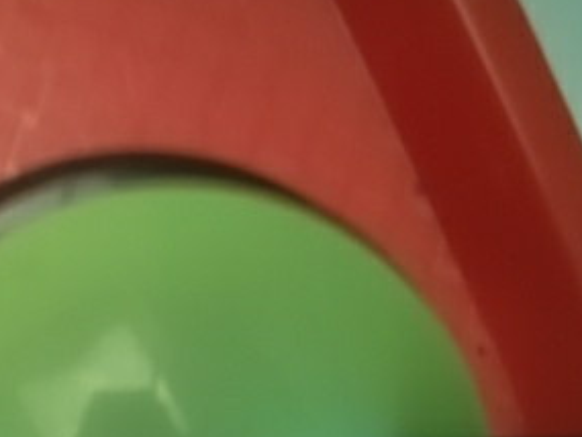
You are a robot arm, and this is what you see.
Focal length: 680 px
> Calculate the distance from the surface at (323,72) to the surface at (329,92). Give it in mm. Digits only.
3
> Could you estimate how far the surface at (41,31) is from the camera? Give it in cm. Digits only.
9.3
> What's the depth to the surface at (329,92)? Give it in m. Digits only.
0.111
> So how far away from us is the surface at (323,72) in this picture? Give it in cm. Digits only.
11.1
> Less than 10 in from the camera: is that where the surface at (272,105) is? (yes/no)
yes
